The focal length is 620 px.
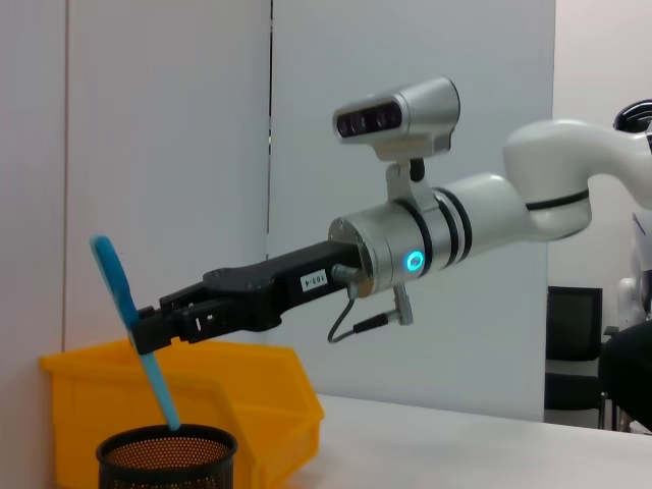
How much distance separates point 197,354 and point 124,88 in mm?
281

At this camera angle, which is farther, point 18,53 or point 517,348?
point 517,348

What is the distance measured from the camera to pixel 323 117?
902 millimetres

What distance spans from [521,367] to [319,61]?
1.667ft

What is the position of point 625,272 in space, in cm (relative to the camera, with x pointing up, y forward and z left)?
(-10.3, 253.2, -123.7)

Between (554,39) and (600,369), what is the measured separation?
0.68 metres

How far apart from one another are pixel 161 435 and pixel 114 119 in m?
0.34

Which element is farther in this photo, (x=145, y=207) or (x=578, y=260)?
(x=578, y=260)

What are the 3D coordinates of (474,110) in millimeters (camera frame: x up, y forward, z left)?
(181, 828, -206)

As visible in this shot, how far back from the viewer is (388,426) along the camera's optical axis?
2.502ft

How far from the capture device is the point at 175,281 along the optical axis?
2.396 ft

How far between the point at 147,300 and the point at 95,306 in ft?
0.26

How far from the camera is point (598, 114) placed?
2537mm

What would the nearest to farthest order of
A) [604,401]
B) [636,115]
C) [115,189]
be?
[115,189], [636,115], [604,401]

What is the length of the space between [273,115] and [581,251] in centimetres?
204.4

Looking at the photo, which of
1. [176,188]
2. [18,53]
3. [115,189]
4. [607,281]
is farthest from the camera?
[607,281]

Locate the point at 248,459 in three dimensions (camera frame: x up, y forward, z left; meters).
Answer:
(-0.161, 0.470, 0.053)

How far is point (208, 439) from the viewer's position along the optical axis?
0.41 m

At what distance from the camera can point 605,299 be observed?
2574 millimetres

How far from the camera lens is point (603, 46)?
250.9cm

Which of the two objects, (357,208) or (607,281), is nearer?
(357,208)

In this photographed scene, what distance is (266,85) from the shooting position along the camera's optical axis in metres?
0.92

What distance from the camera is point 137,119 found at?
65.6cm
